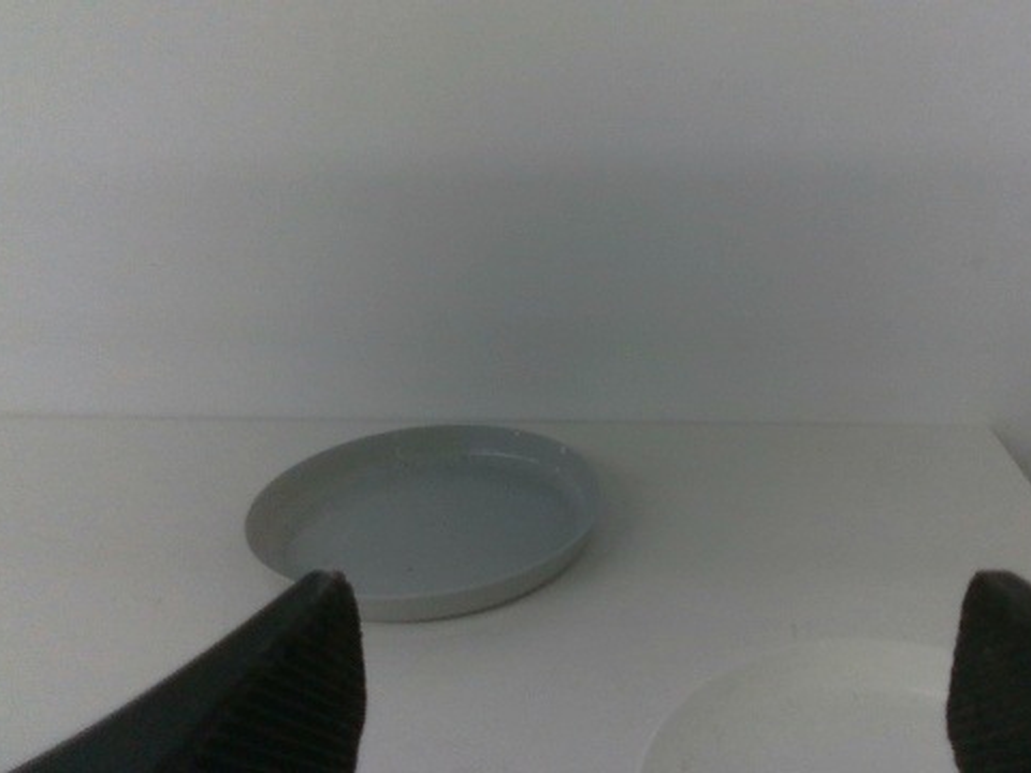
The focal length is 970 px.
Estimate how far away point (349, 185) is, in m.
0.605
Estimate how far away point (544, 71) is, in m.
0.573
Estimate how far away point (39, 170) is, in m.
0.613
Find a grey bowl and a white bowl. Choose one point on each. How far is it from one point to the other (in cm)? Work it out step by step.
Grey bowl: at (428, 518), depth ≈ 54.9 cm
White bowl: at (812, 707), depth ≈ 39.5 cm
Difference across the image ≈ 19.1 cm
Depth difference = 54.9 - 39.5 = 15.4 cm
Straight-line distance = sqrt(difference across the image^2 + depth difference^2) = sqrt(19.1^2 + 15.4^2) = 24.5 cm
